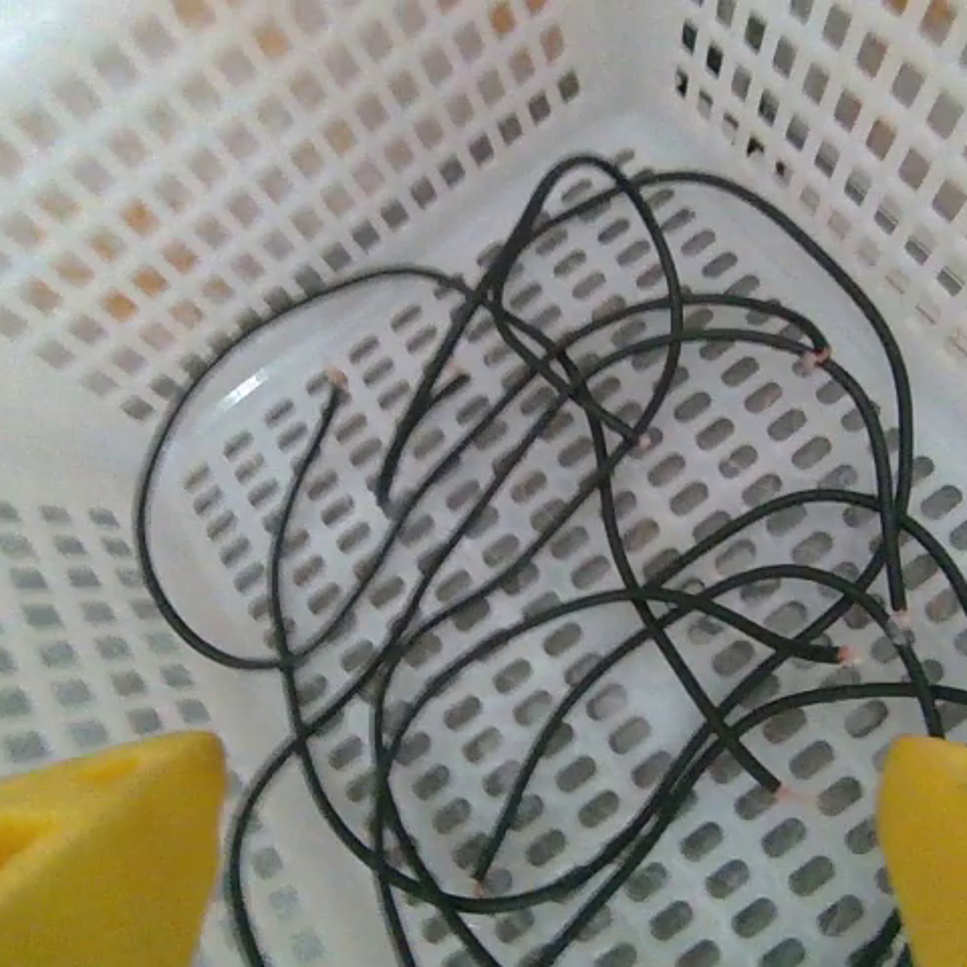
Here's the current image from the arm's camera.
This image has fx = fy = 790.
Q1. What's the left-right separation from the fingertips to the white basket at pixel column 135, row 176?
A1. 10.0 centimeters left

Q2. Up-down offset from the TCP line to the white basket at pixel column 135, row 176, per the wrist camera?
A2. 5.6 centimeters up

